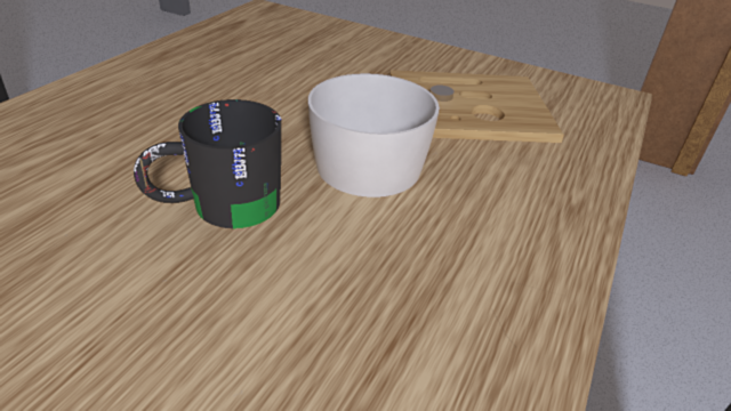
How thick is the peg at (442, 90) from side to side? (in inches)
1.0 inches
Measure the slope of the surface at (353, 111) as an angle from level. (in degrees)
83°
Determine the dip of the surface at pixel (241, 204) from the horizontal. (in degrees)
87°
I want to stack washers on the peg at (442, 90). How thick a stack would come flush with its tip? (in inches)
0.3 inches
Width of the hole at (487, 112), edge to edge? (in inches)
1.4 inches
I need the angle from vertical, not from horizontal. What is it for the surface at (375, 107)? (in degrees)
7°
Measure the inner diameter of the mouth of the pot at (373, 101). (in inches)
4.2 inches
